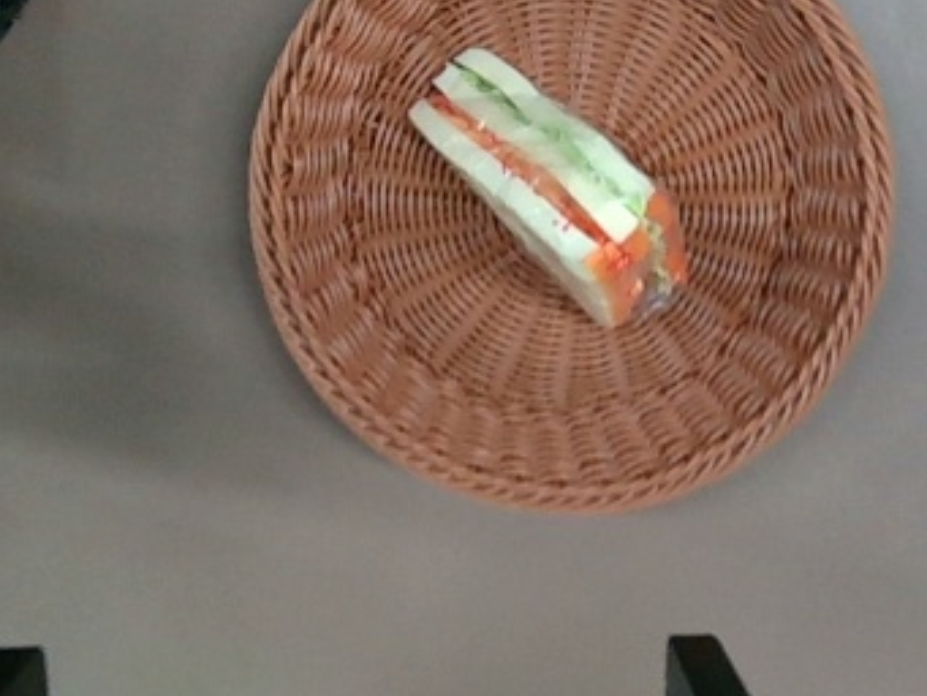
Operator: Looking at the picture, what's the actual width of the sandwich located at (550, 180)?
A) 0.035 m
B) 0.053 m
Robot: B)
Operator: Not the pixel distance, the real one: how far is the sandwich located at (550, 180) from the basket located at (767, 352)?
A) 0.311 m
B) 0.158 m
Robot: B)
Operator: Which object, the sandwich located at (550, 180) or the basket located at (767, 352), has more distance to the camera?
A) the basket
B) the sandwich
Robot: A)
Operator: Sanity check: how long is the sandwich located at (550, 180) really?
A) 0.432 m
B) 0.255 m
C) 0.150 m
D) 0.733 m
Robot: C)
